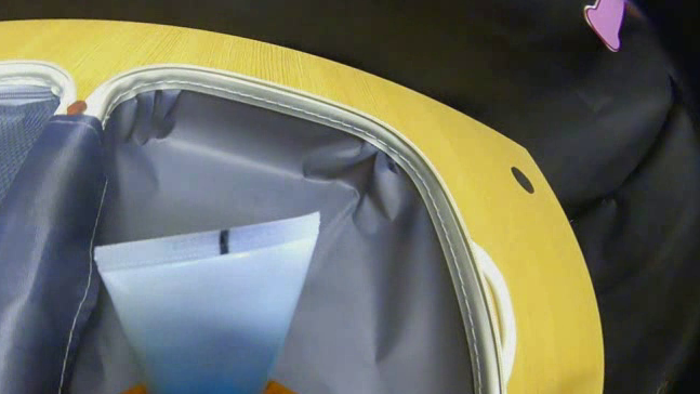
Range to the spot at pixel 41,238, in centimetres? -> 7.6 cm
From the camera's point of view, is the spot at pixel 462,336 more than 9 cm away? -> yes
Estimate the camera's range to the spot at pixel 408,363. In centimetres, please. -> 16.8 cm
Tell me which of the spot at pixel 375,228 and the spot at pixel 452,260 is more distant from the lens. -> the spot at pixel 375,228
